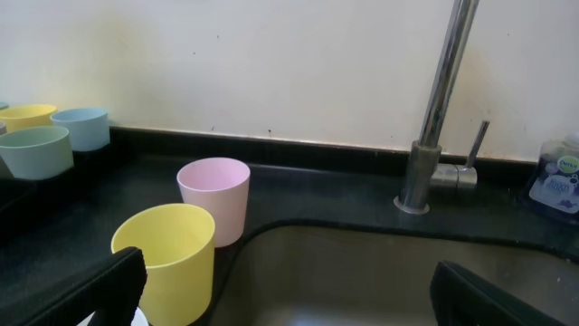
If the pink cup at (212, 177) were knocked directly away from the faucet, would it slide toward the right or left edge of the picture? left
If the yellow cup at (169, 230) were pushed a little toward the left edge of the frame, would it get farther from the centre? yes
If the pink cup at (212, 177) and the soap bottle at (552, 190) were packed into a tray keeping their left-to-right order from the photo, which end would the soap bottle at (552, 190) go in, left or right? right
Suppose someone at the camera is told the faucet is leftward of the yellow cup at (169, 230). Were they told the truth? no
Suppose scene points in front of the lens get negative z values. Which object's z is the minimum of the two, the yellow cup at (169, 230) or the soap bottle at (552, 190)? the soap bottle
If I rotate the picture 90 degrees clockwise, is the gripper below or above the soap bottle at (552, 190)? above
